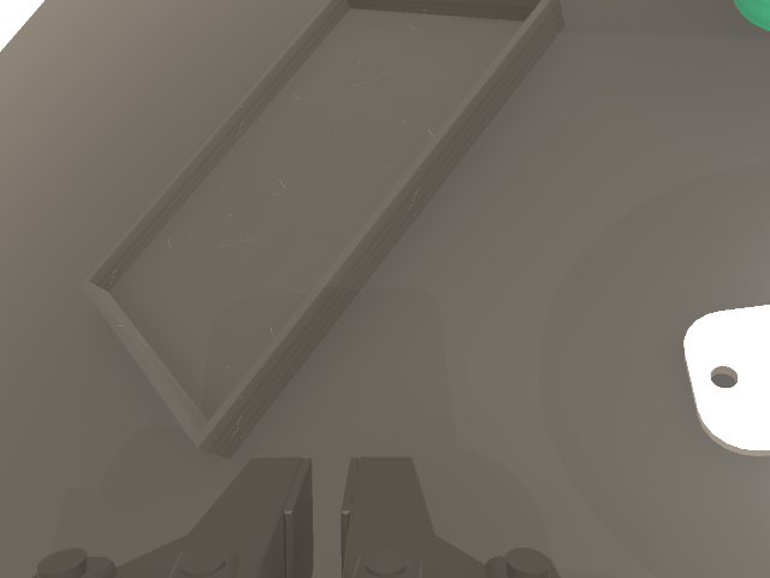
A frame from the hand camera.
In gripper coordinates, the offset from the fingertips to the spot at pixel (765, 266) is 8.1cm right, 4.3cm up and 1.0cm forward.
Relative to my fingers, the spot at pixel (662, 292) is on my right.
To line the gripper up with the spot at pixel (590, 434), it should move 4.8cm right and 1.2cm up.
